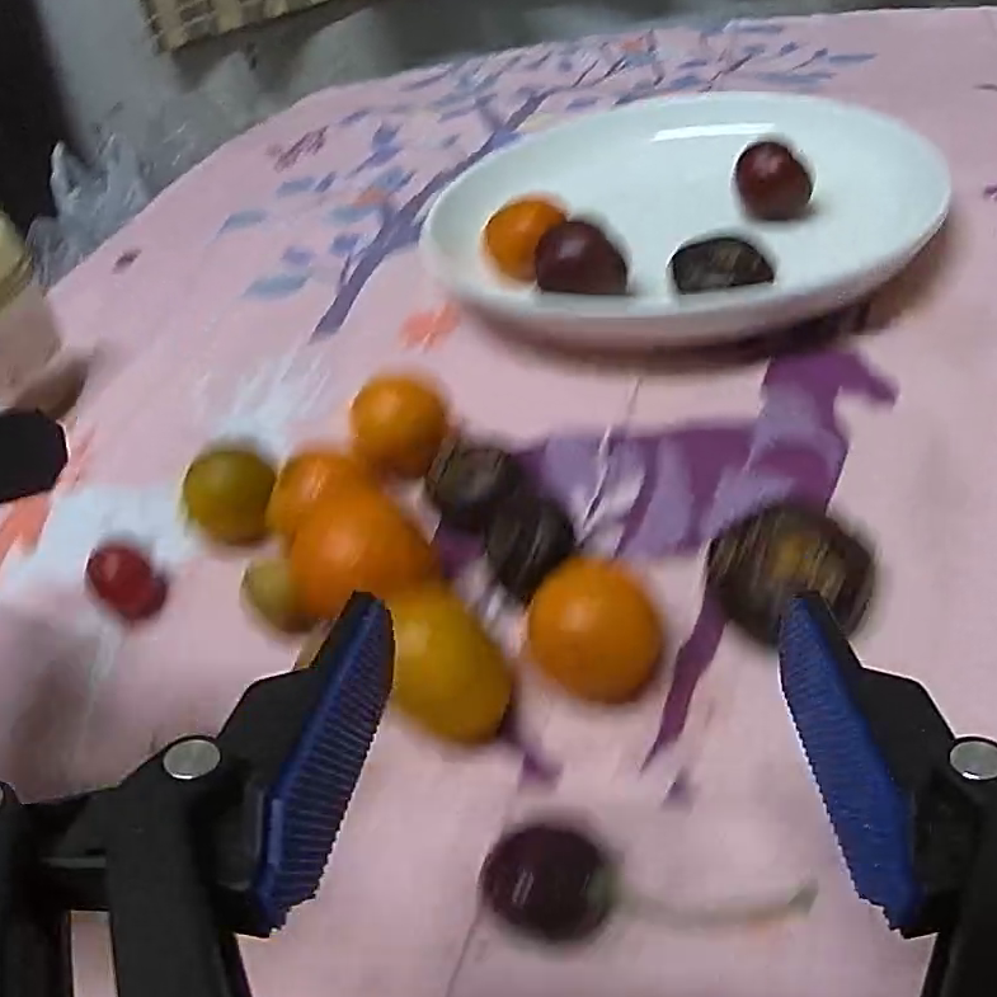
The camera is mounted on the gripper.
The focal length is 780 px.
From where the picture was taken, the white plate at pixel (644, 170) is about 0.445m away.
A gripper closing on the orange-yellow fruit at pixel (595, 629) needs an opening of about 0.036m.
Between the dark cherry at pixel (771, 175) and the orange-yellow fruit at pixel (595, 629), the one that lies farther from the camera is the dark cherry.
